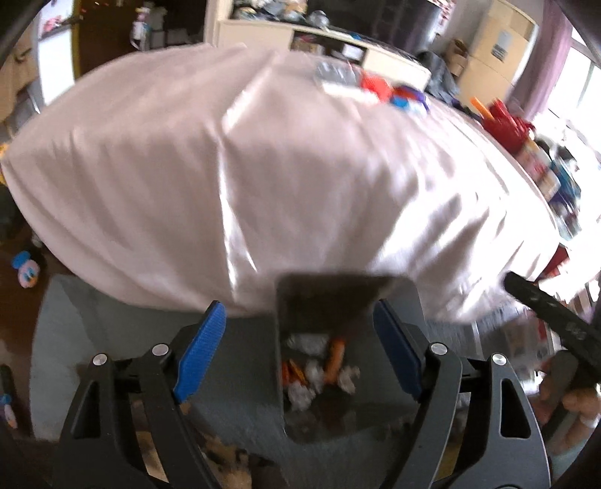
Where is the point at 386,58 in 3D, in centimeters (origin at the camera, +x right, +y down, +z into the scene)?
(56.7, -122.2, 109.9)

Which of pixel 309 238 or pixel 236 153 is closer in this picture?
pixel 236 153

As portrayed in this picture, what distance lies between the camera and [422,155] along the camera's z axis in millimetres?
186

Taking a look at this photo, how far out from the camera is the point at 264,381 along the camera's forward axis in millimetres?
357

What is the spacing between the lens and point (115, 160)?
0.134m

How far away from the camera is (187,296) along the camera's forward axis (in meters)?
0.278

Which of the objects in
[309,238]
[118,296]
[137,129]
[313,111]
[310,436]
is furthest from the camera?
[310,436]

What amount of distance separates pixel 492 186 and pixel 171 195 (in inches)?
13.78

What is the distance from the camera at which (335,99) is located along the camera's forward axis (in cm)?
22.3

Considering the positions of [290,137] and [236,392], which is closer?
[290,137]

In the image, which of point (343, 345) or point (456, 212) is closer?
point (456, 212)

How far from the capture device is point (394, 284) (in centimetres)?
30.6

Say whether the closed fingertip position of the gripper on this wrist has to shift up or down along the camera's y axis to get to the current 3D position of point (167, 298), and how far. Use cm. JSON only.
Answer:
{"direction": "down", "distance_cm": 4.3}

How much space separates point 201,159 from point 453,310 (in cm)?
46.4

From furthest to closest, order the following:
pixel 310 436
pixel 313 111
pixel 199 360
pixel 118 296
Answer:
pixel 310 436 → pixel 118 296 → pixel 313 111 → pixel 199 360

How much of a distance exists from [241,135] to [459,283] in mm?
355

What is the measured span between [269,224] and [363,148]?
103 millimetres

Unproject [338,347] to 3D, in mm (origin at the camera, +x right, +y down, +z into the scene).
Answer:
(73, 204, 414)

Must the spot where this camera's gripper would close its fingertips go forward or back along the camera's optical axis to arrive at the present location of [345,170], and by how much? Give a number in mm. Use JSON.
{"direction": "forward", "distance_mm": 34}

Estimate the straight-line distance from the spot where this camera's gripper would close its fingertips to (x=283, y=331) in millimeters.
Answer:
304

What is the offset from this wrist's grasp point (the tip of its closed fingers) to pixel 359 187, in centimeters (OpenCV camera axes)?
(4.6, -7.8, 4.4)

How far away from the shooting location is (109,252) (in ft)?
0.683

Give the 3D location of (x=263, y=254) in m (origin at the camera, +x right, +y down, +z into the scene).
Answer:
(-0.038, 0.012, 0.235)

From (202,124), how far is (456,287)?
1.281ft

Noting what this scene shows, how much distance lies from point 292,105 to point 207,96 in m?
0.080

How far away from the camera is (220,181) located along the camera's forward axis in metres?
0.162

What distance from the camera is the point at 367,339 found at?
1.238ft
